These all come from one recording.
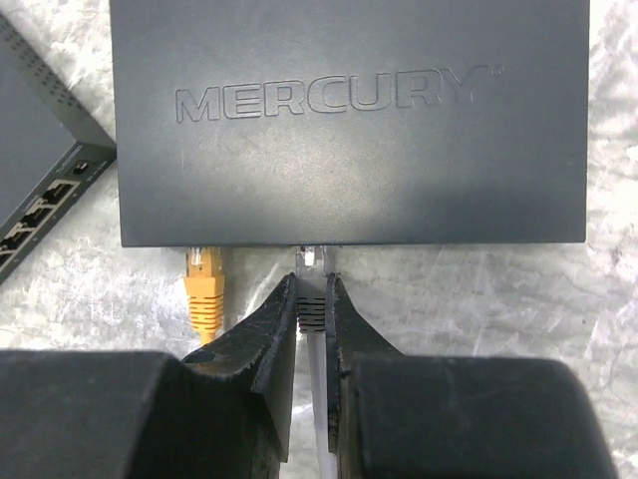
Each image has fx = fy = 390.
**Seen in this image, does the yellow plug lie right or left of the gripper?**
Left

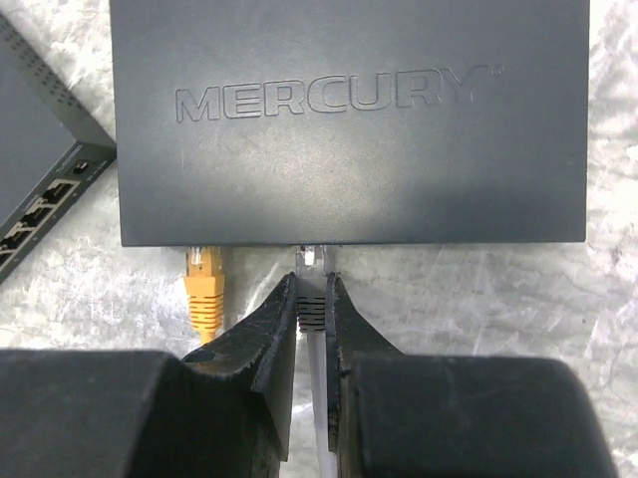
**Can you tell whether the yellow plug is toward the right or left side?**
Left

